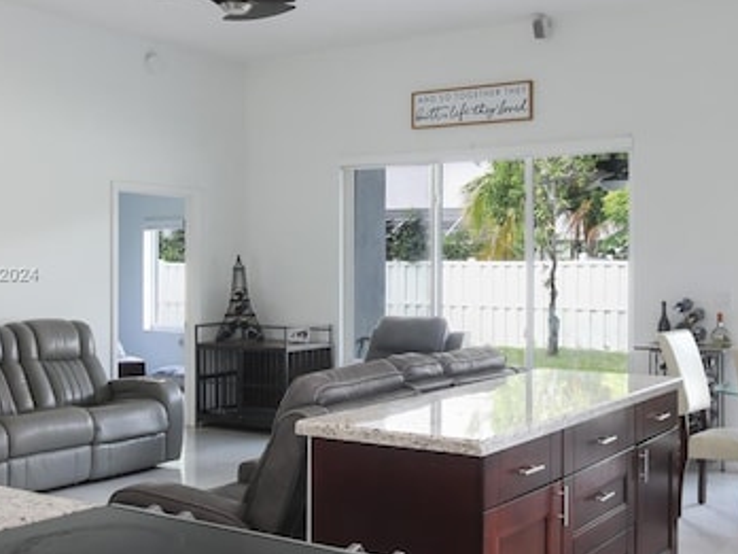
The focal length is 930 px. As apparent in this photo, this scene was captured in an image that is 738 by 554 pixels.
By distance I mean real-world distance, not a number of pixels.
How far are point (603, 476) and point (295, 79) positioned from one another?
5.95m

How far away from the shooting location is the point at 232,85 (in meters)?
8.65

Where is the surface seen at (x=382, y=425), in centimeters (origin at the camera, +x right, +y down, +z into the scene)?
(4, 44, 276)

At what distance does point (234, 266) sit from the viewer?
28.3 ft

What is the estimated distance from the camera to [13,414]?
5911 mm

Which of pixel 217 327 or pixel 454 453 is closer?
pixel 454 453

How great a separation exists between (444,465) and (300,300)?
5.87m

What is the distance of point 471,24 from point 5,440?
14.5 feet

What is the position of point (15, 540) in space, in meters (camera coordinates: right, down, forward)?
(-0.54, 0.41, 1.50)

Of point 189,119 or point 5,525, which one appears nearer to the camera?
point 5,525

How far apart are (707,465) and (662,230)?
5.43 feet

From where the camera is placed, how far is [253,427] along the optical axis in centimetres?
791

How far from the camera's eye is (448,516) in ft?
8.48

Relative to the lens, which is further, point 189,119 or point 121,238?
point 121,238

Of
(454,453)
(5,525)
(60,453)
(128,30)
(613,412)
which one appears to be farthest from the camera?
(128,30)

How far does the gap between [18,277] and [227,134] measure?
97.4 inches

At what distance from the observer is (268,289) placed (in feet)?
28.3

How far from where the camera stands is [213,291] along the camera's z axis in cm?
843

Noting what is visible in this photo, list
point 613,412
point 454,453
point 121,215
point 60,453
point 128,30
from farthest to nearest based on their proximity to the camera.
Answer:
point 121,215 > point 128,30 > point 60,453 > point 613,412 > point 454,453

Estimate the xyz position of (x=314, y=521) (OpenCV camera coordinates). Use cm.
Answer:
(-16, 74, 286)

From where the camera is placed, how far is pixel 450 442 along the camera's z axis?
257 centimetres

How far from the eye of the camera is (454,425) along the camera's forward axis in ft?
9.07

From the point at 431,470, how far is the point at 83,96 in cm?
563
